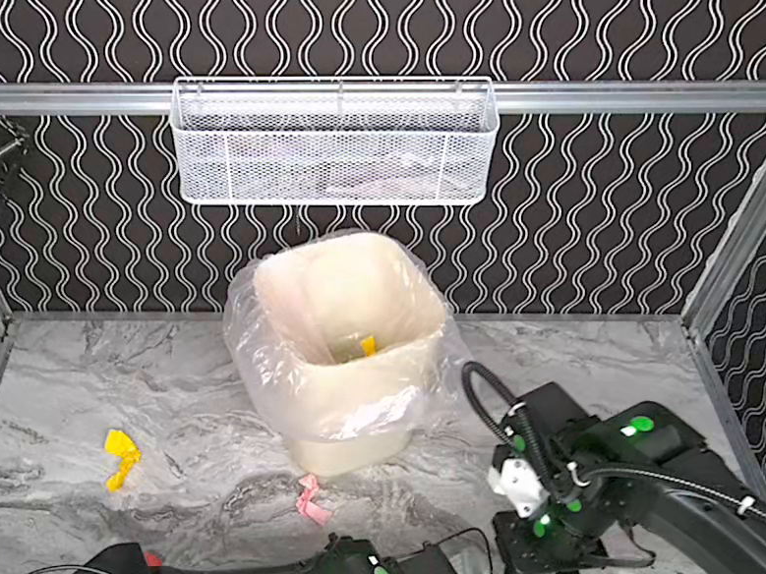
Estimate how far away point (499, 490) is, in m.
0.756
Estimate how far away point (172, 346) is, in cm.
119.9
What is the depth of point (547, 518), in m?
0.655
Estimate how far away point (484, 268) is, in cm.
120.0
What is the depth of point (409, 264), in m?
0.930
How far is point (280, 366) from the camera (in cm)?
84.1
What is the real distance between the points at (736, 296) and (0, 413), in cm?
116.5
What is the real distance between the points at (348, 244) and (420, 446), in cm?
31.2
